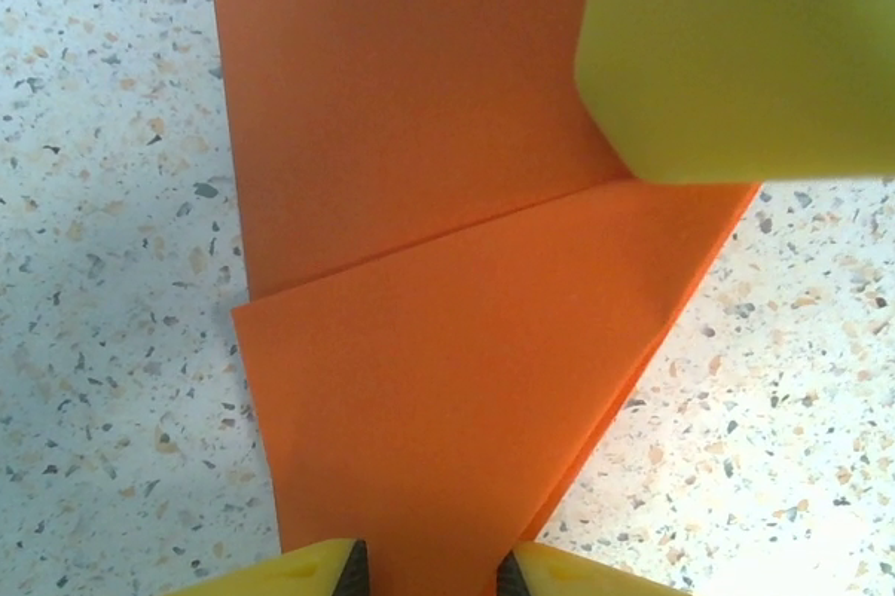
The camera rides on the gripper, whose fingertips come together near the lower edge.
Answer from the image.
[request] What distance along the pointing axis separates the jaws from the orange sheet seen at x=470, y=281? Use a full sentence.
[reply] In the gripper's forward direction, the gap from the tips to the orange sheet seen at x=470, y=281 measures 40 mm.
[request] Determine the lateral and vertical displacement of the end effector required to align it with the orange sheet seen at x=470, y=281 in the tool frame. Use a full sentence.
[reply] The sideways and vertical offset from the gripper's axis to the orange sheet seen at x=470, y=281 is 7 mm to the right and 34 mm up.
